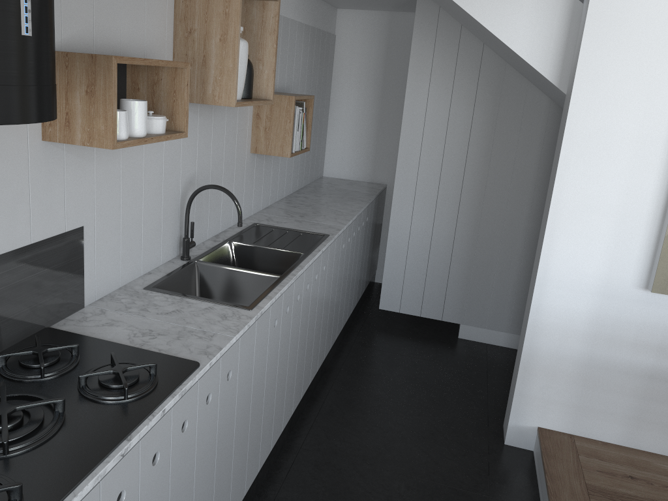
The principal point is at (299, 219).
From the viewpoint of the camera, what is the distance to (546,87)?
10.3 feet

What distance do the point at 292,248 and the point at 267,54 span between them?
95 cm

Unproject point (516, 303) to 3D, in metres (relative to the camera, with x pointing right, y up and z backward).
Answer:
(1.49, -0.58, -3.97)

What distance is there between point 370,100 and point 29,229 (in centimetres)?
356

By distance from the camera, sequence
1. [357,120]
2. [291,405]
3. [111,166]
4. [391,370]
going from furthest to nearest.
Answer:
[357,120], [391,370], [291,405], [111,166]

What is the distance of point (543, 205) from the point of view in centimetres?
379

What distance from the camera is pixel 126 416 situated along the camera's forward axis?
1.42 meters

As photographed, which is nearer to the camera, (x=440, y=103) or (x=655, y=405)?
(x=655, y=405)

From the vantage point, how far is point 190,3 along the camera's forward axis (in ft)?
7.50

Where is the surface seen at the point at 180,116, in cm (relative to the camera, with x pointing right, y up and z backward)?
(-43, 36, -204)

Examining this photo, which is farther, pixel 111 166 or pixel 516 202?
pixel 516 202

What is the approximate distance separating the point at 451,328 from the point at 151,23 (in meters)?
3.13

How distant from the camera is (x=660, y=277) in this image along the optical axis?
2.51 metres

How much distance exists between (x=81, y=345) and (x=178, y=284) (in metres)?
0.71

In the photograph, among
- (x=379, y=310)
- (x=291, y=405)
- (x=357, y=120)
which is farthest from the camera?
(x=357, y=120)

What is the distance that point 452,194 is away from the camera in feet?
12.9

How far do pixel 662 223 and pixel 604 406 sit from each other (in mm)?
916

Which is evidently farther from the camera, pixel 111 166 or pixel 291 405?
pixel 291 405

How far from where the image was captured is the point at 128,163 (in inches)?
85.2

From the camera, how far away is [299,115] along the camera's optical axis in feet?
11.1

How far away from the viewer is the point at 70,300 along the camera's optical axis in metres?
1.95

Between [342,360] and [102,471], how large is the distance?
8.40 feet

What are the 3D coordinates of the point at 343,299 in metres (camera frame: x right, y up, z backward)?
(0.28, -0.52, -3.73)
